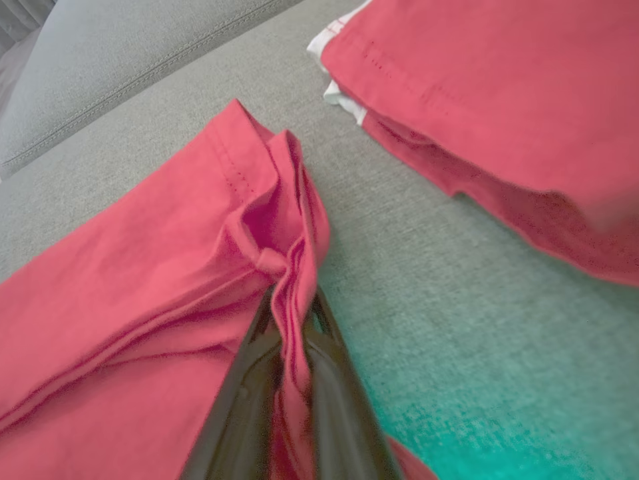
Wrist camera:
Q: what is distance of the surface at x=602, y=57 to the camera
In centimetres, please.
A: 8.4
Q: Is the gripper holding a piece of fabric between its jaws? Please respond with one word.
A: Yes
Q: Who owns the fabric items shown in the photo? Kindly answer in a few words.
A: The photo cannot show that.
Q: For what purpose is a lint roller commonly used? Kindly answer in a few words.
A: Removing lint and hair from fabric
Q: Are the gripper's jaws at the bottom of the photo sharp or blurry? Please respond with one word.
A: Blurry
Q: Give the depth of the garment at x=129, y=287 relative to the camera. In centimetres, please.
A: 10.0
